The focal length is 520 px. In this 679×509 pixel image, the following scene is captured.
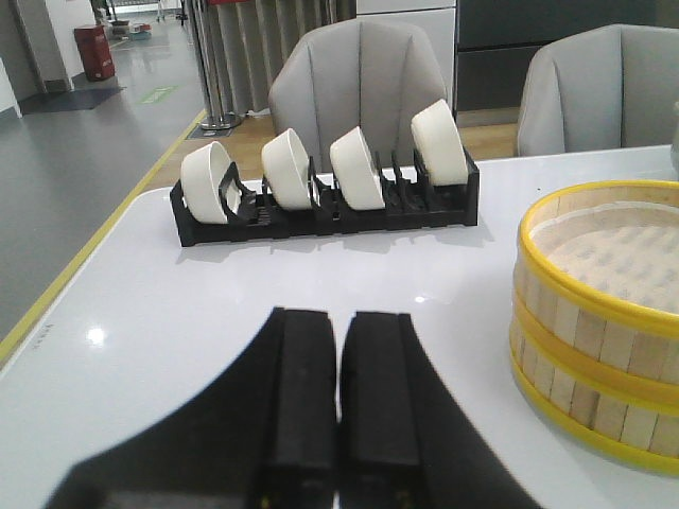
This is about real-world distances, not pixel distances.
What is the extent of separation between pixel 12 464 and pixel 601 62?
42.96 inches

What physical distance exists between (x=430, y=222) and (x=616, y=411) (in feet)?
1.209

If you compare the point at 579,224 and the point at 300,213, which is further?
the point at 300,213

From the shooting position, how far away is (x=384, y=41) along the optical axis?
1408 millimetres

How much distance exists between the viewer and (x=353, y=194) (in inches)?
26.68

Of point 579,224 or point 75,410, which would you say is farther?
point 75,410

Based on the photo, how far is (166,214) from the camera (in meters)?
0.803

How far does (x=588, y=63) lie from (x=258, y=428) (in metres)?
1.107

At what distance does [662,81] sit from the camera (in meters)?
0.978

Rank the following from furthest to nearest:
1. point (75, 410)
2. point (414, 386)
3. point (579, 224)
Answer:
point (75, 410) > point (579, 224) > point (414, 386)

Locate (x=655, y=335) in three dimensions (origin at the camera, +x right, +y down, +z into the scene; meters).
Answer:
(0.191, 0.064, 0.318)

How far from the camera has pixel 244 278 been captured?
62.7cm

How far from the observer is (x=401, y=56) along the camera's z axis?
1388 millimetres

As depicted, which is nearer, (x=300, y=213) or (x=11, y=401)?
(x=11, y=401)

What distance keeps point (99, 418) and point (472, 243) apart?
0.452m

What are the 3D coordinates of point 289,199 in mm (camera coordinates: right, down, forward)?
(-69, -42, 694)

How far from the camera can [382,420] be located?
0.081 meters

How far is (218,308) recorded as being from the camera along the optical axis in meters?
0.576

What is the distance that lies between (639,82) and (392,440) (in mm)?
1124

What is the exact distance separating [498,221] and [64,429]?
548 millimetres

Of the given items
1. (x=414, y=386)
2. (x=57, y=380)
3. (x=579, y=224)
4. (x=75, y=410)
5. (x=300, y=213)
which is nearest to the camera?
(x=414, y=386)

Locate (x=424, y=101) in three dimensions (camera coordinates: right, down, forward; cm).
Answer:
(22.0, -33.9, 136.1)

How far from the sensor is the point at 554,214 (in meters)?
0.413
